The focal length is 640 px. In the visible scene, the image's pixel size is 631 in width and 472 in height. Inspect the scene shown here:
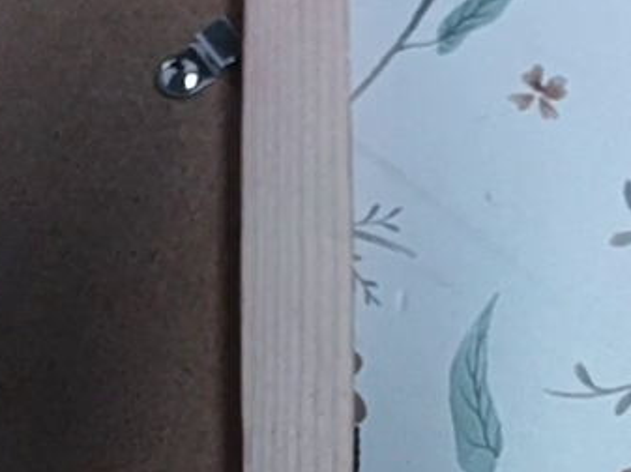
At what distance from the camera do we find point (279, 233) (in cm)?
9.4

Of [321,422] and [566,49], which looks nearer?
[321,422]

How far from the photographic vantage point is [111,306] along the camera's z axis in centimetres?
9.7

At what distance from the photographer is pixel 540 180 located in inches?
4.34

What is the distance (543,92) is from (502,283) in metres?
0.037

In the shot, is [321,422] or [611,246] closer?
[321,422]

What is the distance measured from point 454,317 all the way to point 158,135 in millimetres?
58

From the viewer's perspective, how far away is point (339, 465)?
0.284 feet

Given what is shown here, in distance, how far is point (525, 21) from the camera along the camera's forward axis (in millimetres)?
115

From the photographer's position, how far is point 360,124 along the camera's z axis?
112 mm

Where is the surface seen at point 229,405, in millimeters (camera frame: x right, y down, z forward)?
(-13, 26, 96)

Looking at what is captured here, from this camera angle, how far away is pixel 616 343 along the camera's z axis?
10.6 centimetres

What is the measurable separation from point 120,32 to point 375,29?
46 millimetres

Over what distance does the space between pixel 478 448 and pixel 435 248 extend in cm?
3.6

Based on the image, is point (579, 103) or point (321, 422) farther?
point (579, 103)

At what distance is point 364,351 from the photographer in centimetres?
10.6

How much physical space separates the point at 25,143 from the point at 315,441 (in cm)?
6.9

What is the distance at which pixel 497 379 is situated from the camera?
0.105 meters

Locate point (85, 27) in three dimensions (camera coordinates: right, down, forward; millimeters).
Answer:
(-40, -38, 104)

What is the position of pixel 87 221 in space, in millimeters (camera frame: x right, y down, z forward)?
(-37, -3, 99)
